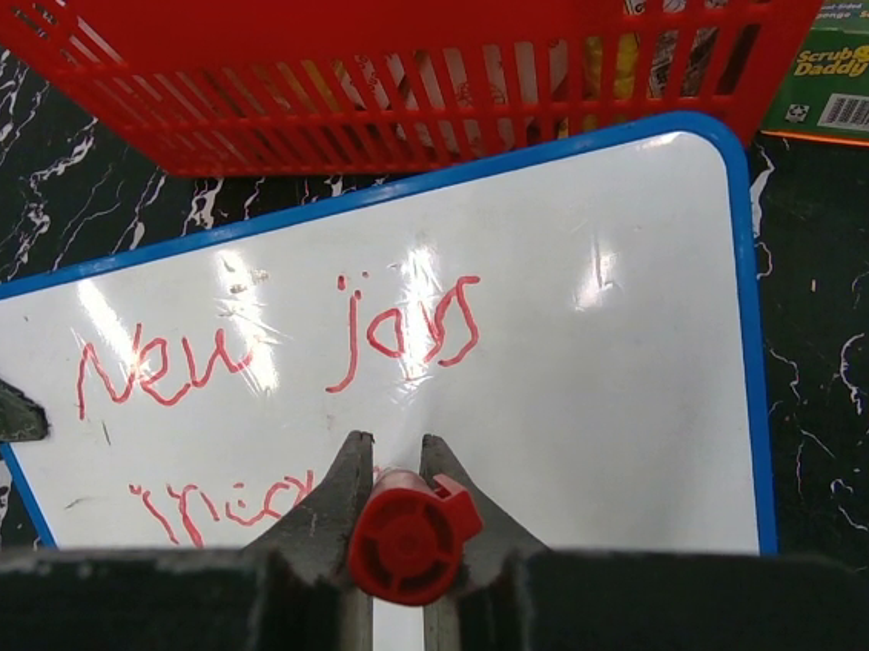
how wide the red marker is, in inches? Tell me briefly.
About 0.5 inches across.

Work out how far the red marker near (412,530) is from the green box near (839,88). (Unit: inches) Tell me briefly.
Somewhere around 13.3 inches.

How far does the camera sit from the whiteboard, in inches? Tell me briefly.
Around 7.9 inches.

